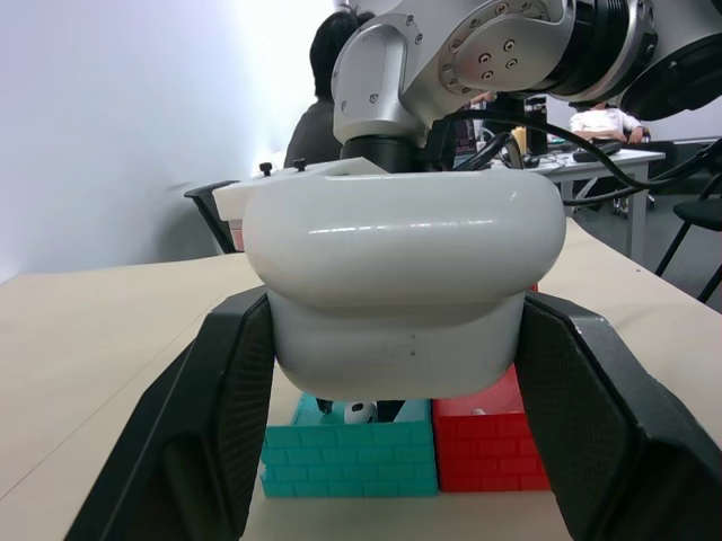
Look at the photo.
- Could you check if pixel column 384, row 313 is closer to the camera than 8in? Write 1 for yes and 0 for no.
- 1
- What's the difference between how far pixel column 548, row 41 is and how far pixel column 251, row 204 is from the camera?
- Around 5in.
- Work out how far pixel column 512, row 90 is from the camera's viewpoint.
- Around 9in.
